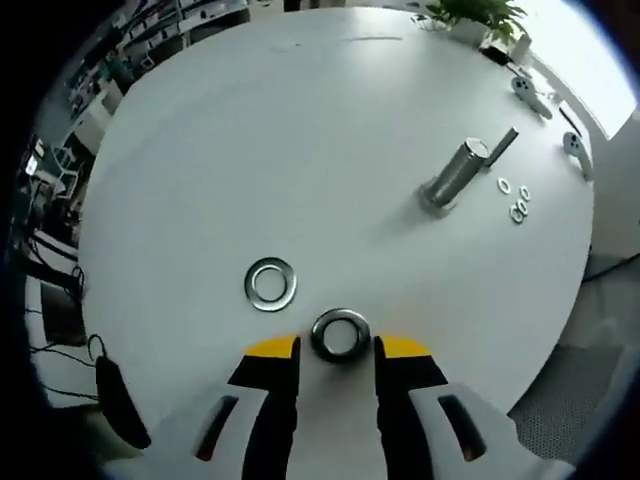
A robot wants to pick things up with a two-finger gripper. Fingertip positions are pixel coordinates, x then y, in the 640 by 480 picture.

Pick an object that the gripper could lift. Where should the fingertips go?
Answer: [[435, 154], [479, 193]]

